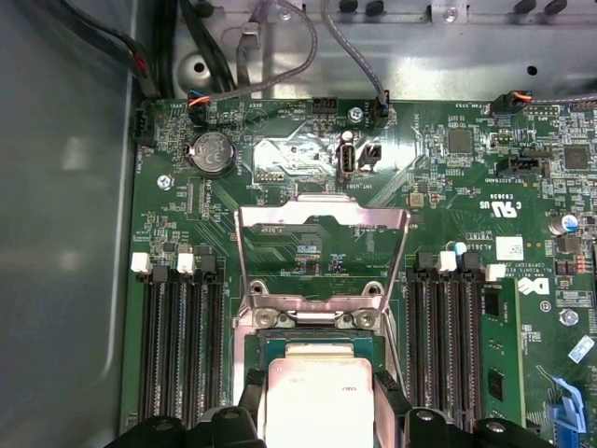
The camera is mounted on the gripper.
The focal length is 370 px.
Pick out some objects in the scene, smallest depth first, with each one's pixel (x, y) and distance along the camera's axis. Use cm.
1. gray cable: [583, 97]; 15.8 cm
2. black cable: [132, 57]; 16.1 cm
3. gray cable: [274, 80]; 16.7 cm
4. black memory slot: [454, 350]; 16.9 cm
5. black memory slot: [473, 288]; 16.9 cm
6. metal CPU socket bracket: [258, 309]; 16.9 cm
7. black memory slot: [412, 377]; 16.9 cm
8. black memory slot: [191, 399]; 16.9 cm
9. black memory slot: [427, 355]; 16.9 cm
10. black memory slot: [435, 329]; 17.0 cm
11. black memory slot: [170, 391]; 17.0 cm
12. black memory slot: [164, 323]; 17.3 cm
13. black memory slot: [215, 301]; 17.4 cm
14. green motherboard: [502, 210]; 18.0 cm
15. black cable: [216, 63]; 20.1 cm
16. gray cable: [258, 16]; 20.5 cm
17. black cable: [165, 15]; 20.8 cm

